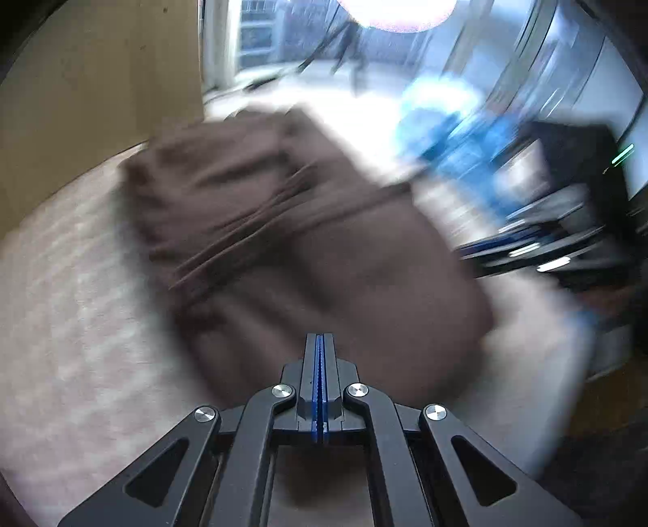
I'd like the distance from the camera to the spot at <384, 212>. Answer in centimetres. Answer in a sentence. The spot at <384, 212> has a depth from the camera of 17 centimetres.
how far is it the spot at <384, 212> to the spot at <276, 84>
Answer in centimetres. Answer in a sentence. The direct distance between the spot at <384, 212> and the spot at <276, 84> works out to 40 centimetres.
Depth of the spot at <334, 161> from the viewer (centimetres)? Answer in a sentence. Seen from the camera, the spot at <334, 161> lies at a depth of 21 centimetres.
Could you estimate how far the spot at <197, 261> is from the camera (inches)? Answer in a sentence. Relative to the camera, the spot at <197, 261> sits at a depth of 6 inches.
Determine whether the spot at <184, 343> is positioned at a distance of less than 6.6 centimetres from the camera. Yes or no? no
